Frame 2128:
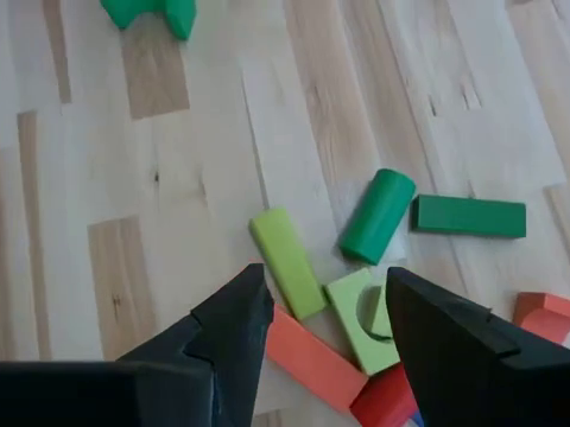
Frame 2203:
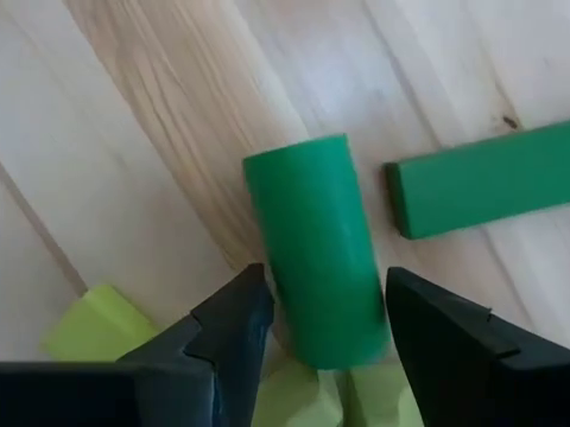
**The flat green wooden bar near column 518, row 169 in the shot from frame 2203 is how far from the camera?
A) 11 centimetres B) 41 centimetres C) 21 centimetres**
A

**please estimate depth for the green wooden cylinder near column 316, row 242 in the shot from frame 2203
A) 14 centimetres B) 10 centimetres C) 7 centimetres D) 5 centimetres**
B

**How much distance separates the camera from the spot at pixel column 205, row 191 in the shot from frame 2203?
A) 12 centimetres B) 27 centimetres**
A

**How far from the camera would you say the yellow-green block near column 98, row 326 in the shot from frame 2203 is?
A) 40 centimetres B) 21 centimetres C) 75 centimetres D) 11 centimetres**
D

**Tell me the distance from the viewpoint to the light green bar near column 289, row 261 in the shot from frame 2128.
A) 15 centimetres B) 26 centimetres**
B

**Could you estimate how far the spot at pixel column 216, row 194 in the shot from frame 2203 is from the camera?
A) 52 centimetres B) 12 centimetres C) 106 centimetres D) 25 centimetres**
B

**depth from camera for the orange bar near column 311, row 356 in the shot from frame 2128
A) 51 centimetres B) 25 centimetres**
B

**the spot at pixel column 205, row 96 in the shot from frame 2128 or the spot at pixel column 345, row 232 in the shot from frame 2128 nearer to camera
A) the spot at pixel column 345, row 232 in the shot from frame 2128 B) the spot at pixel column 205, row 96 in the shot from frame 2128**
A

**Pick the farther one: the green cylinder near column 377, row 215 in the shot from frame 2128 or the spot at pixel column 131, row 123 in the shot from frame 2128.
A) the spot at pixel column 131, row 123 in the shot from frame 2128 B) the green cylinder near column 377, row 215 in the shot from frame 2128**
A

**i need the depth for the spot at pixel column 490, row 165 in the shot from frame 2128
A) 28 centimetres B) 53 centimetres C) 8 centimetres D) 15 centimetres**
A

